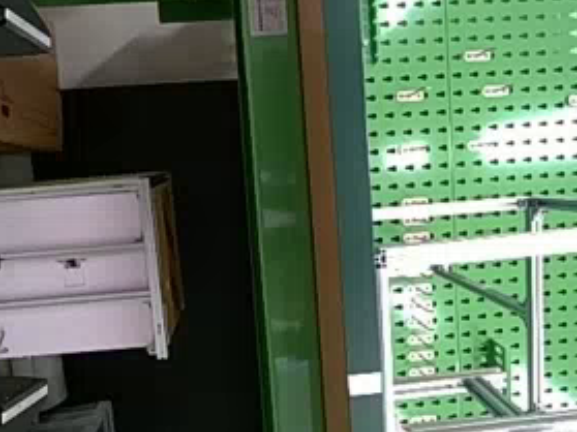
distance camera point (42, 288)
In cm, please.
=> 84.1 centimetres
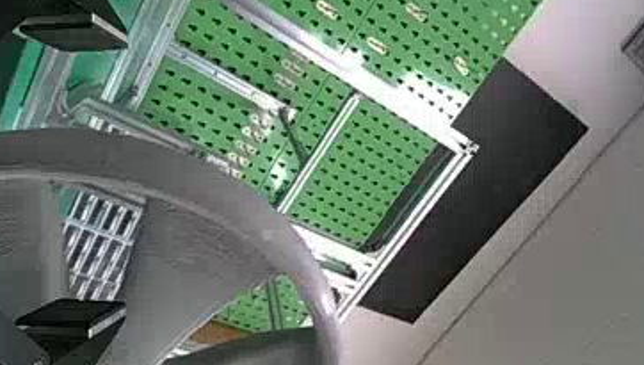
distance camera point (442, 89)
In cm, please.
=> 135.6 centimetres
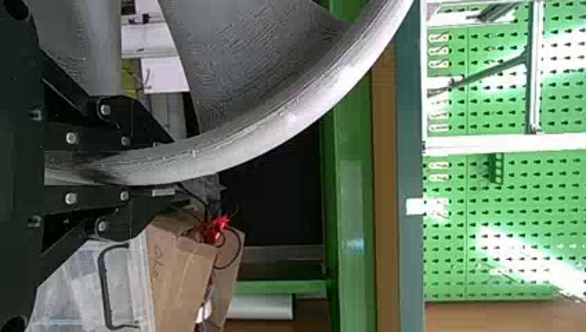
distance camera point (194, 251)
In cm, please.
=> 68.5 centimetres
